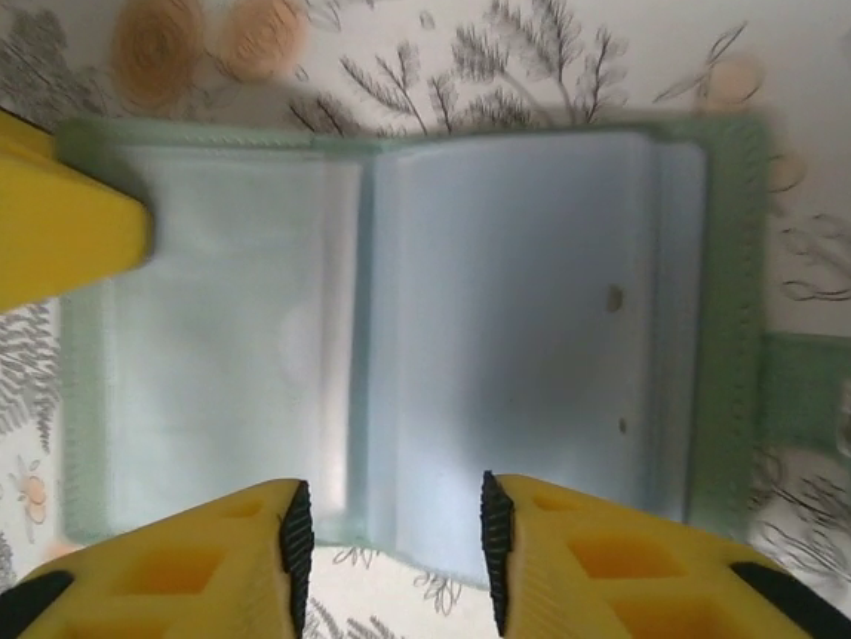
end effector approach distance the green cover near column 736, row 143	4.3 cm.
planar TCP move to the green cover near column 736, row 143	Right 6.7 cm, then up 4.9 cm.
